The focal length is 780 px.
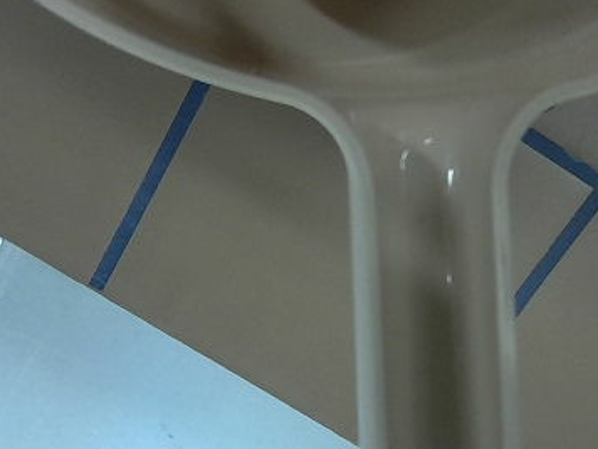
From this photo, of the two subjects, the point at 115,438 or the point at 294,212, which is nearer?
the point at 294,212

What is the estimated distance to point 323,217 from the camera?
1.590 ft

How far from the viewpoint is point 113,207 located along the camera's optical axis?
0.507 meters

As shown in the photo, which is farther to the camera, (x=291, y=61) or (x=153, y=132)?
(x=153, y=132)

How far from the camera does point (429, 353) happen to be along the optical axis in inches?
5.45

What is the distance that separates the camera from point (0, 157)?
0.512 m

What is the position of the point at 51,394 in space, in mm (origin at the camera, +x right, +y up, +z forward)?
(-436, -301, 1422)

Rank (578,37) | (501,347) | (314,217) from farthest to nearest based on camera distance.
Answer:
(314,217) → (578,37) → (501,347)

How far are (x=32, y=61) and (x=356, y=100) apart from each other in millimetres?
394

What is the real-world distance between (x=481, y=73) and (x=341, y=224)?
12.17 inches

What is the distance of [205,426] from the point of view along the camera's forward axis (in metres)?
1.384

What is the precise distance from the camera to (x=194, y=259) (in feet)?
1.661

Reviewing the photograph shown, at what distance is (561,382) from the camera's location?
1.597 ft

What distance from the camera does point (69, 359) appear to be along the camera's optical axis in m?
1.391

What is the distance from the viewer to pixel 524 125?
0.465ft

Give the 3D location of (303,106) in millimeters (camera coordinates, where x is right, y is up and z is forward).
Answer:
(1, 22, 145)

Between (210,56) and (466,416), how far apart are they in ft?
0.352

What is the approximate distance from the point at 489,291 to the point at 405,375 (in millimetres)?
21

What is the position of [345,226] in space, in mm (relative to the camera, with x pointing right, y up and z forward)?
(29, -1, 484)

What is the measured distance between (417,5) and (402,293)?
0.090m

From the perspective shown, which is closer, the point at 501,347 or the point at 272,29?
the point at 501,347

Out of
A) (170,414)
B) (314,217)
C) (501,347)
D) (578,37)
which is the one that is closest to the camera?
(501,347)

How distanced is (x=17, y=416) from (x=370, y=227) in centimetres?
144.8
